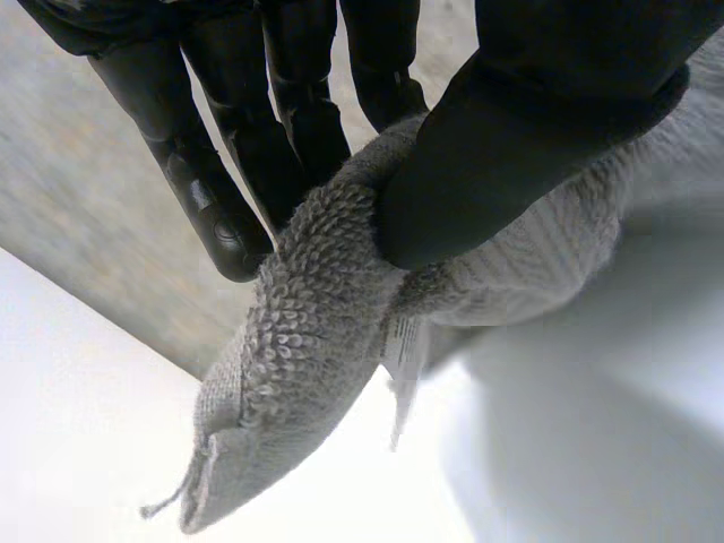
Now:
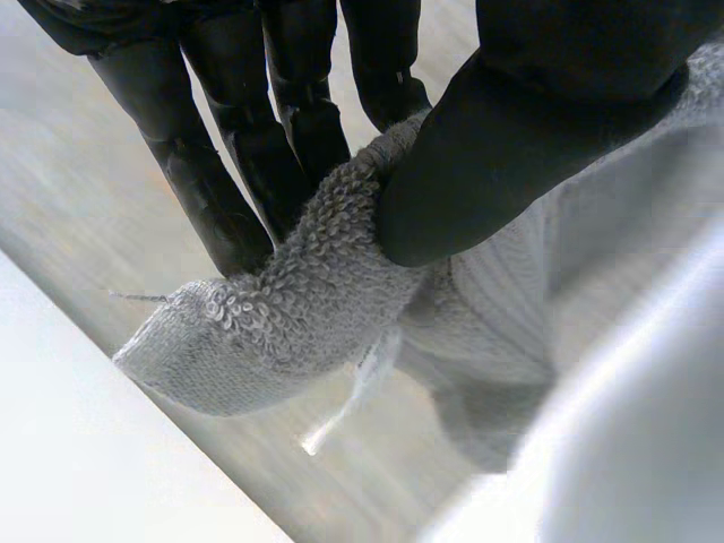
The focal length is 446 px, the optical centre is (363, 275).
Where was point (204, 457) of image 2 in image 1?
[65, 294]
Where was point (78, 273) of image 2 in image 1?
out of view
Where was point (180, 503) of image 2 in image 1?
[42, 328]
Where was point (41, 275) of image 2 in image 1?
out of view
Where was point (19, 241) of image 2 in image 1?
out of view
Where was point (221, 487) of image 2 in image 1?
[86, 317]
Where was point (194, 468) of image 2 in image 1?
[54, 302]
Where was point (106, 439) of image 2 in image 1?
out of view
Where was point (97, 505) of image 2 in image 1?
out of view
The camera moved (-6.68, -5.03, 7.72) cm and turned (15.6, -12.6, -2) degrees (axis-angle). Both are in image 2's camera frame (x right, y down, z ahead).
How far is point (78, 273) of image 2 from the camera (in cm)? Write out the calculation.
In image 1: out of view, so can't triangulate
Depth ≈ 61.3 cm
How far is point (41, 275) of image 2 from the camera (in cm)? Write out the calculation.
In image 1: out of view, so can't triangulate
Depth ≈ 60.6 cm
